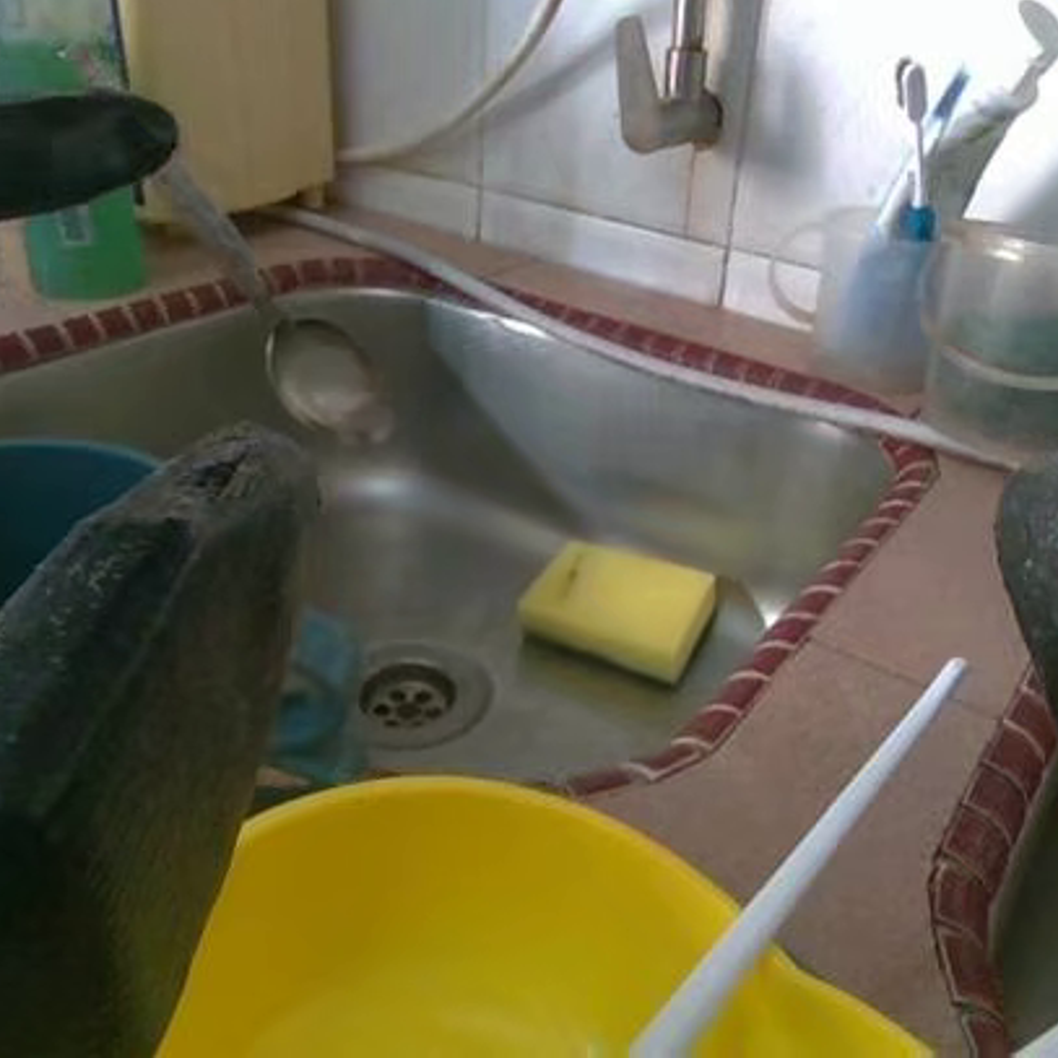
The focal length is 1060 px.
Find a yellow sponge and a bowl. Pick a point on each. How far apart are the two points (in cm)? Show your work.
Yellow sponge: at (630, 609), depth ≈ 56.7 cm
Bowl: at (412, 913), depth ≈ 17.7 cm
Offset across the image ≈ 5.7 cm
Depth offset = 56.7 - 17.7 = 39.0 cm
Total distance = sqrt(offset across the image^2 + depth offset^2) = sqrt(5.7^2 + 39.0^2) = 39.4 cm
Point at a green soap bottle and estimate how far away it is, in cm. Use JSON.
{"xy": [48, 6], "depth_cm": 51.3}
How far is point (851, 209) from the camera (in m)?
0.54
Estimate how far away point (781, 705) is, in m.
0.31
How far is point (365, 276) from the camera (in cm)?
65.7
